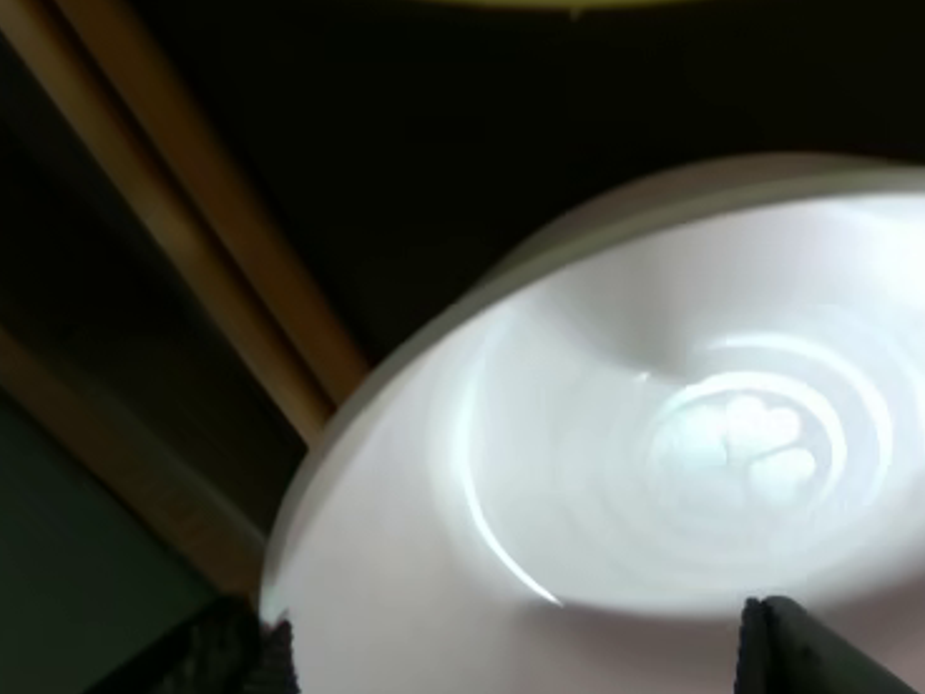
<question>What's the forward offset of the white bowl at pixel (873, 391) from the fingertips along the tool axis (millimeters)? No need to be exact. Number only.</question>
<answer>35</answer>
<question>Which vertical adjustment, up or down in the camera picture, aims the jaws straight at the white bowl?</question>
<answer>up</answer>
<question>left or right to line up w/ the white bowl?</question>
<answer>right</answer>
